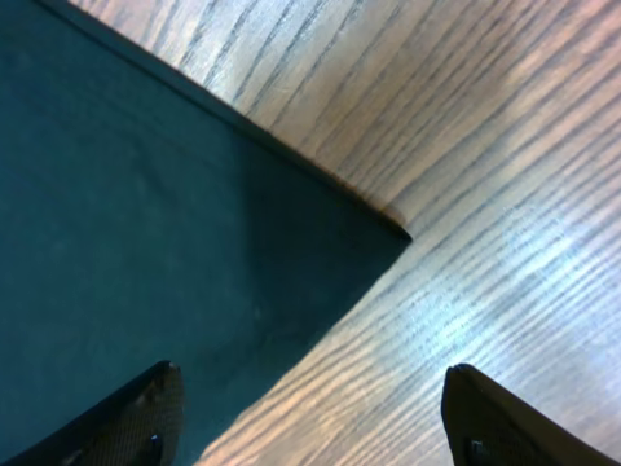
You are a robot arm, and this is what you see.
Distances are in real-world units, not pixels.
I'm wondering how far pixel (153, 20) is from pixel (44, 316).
~15.3 centimetres

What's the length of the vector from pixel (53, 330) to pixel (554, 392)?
~25.1 centimetres

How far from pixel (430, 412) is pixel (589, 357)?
~7.9 centimetres

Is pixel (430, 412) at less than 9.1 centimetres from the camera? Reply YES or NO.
NO

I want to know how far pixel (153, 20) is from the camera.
~15.3 centimetres

